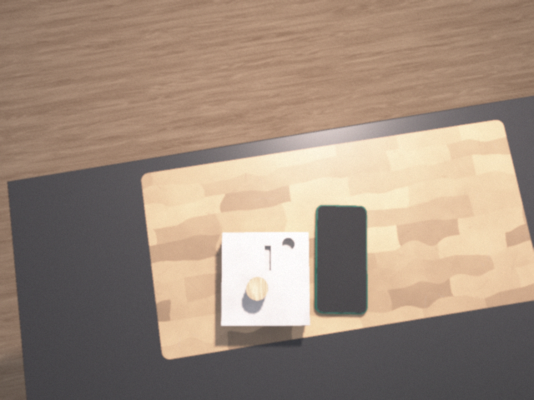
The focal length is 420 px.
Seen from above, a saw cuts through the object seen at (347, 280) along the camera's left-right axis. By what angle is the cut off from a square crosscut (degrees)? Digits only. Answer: 1
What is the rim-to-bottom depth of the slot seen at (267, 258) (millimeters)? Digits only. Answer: 9
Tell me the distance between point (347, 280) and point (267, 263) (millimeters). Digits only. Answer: 109
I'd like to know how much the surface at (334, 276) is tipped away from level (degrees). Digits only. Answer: 0
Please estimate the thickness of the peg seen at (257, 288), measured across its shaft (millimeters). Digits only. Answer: 26
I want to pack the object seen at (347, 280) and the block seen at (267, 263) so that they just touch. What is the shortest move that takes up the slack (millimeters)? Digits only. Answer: 10
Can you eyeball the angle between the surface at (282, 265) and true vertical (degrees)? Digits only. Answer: 90
